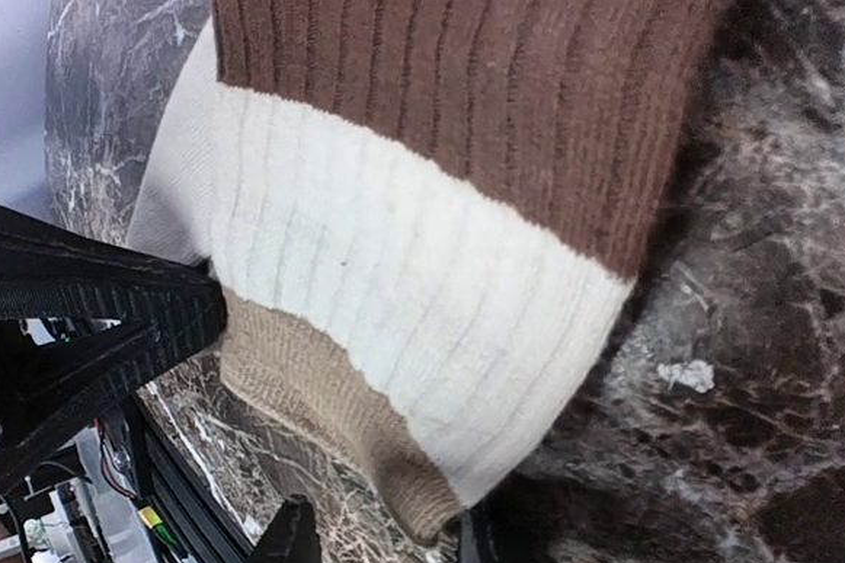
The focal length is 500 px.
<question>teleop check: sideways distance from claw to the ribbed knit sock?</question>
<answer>right: 0.3 cm</answer>
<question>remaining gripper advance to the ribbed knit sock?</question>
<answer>around 2.2 cm</answer>
